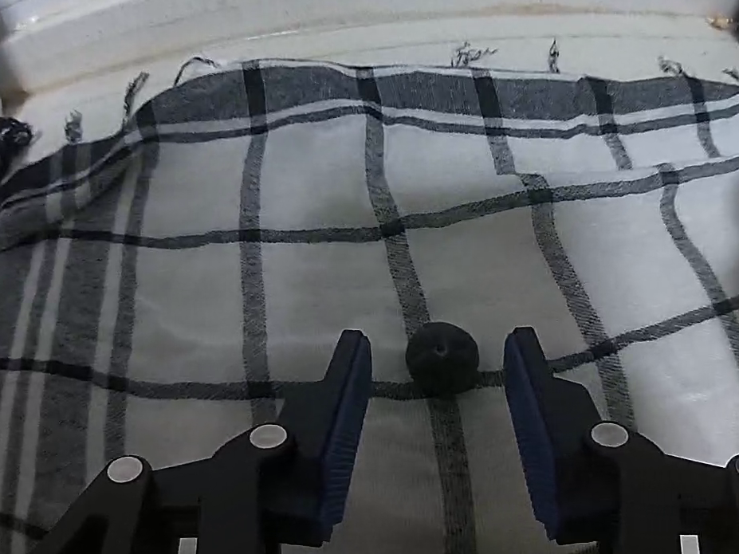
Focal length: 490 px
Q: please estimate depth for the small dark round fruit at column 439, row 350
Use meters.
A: 0.136 meters.
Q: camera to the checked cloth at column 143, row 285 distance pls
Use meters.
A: 0.157 meters.
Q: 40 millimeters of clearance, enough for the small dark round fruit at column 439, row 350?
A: Yes.
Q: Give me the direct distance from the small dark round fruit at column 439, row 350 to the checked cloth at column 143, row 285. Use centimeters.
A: 11.2 centimeters.
